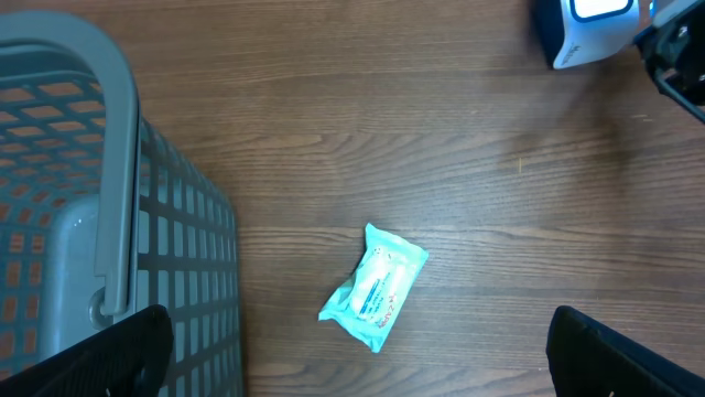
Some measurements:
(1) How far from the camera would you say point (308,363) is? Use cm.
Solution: Somewhere near 42.0 centimeters.
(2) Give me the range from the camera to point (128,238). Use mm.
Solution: About 172 millimeters.
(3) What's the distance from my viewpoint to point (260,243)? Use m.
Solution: Approximately 0.452 meters.
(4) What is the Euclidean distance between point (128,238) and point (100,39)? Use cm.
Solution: About 11.7 centimeters apart.
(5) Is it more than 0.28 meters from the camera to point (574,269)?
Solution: yes
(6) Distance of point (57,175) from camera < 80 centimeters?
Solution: yes
